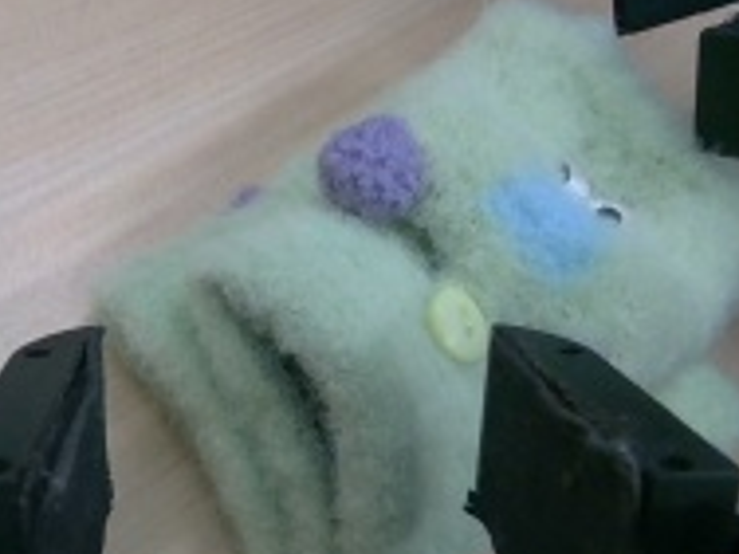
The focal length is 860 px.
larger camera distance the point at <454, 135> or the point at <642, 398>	point at <454, 135>
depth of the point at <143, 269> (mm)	144
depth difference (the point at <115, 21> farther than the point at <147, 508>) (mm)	46
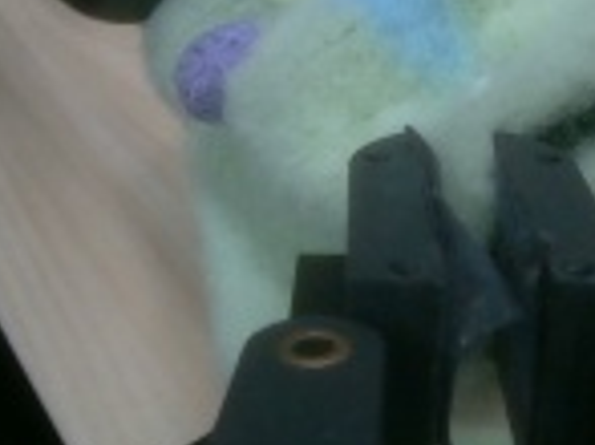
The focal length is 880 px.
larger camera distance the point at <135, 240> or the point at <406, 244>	point at <135, 240>
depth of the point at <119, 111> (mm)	219
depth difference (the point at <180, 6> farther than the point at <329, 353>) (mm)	78
